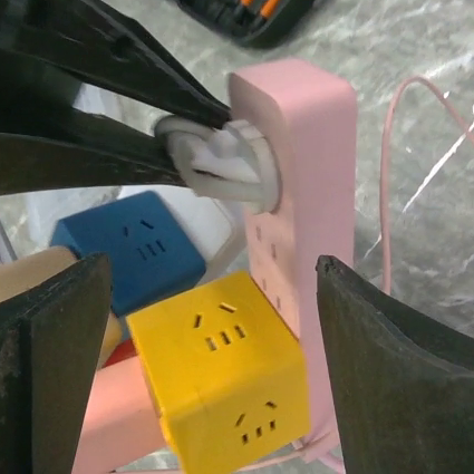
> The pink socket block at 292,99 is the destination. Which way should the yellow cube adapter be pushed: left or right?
right
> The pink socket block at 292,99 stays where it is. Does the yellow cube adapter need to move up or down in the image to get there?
up
